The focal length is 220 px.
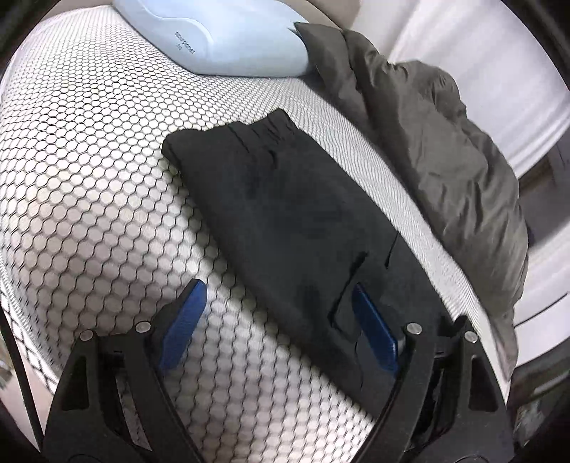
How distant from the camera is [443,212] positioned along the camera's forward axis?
406 millimetres

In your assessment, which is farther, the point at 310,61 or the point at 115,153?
the point at 310,61

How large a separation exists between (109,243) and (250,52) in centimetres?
33.3

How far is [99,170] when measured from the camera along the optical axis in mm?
105

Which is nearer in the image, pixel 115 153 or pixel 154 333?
pixel 154 333

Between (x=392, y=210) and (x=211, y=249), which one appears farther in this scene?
(x=392, y=210)

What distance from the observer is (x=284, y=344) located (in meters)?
0.13

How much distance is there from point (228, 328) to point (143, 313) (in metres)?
0.05

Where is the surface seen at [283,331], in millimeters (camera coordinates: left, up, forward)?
(-3, -68, 129)

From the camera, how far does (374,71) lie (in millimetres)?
375

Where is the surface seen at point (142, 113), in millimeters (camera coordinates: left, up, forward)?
(118, 97, 144)

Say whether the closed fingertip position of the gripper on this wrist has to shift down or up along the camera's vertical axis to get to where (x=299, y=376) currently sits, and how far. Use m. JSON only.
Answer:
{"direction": "down", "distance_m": 0.066}

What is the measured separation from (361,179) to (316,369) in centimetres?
26.8

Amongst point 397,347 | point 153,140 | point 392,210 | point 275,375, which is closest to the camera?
point 397,347

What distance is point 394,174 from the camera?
426 mm

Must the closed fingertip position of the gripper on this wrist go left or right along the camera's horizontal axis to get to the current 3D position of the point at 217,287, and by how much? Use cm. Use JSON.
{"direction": "left", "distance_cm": 3.7}

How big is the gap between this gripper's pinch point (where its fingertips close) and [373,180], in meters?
0.28

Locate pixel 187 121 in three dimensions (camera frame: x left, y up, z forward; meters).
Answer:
(0.084, 0.096, 0.172)

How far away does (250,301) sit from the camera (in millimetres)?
131

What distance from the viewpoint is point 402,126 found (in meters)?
0.39

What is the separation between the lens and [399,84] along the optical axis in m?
0.36

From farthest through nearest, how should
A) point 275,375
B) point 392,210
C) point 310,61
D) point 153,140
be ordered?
point 310,61 → point 392,210 → point 153,140 → point 275,375

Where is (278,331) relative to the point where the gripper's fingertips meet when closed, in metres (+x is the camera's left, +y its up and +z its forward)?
(0.000, -0.034, 0.000)

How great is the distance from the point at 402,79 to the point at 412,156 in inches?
7.46

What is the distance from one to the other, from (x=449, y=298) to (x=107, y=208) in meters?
0.53

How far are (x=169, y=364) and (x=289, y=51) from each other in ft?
1.55

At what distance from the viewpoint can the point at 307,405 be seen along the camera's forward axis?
11.0 cm
